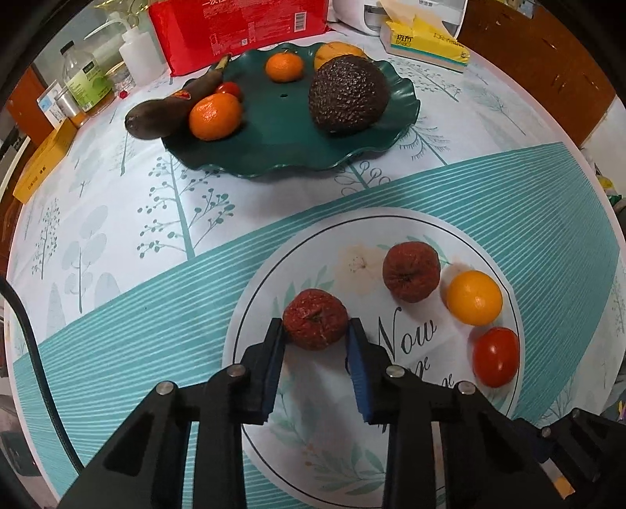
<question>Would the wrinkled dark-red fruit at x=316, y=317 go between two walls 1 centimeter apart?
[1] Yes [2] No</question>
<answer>2</answer>
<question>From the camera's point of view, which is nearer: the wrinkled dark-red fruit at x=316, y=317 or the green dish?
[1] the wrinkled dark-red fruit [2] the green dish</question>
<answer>1</answer>
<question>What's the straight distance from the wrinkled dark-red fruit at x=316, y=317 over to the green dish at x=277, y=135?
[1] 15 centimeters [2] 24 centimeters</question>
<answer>1</answer>
